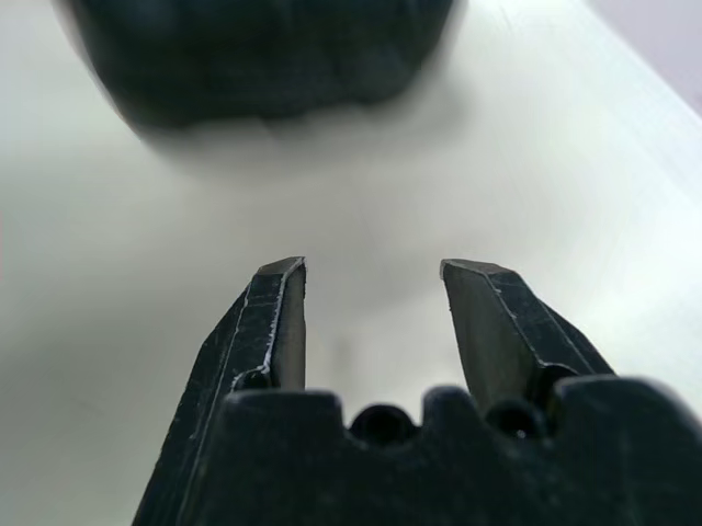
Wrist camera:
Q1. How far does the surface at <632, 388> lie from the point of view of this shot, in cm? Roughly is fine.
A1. Close to 6 cm.

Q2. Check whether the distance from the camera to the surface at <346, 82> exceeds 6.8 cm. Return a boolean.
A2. true

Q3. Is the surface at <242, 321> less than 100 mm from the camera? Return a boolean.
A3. true

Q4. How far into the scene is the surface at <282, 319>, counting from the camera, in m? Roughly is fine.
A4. Somewhere near 0.07 m.

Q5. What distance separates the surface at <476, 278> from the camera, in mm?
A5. Close to 83 mm.

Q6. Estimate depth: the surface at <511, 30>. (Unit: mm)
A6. Estimated at 233 mm.

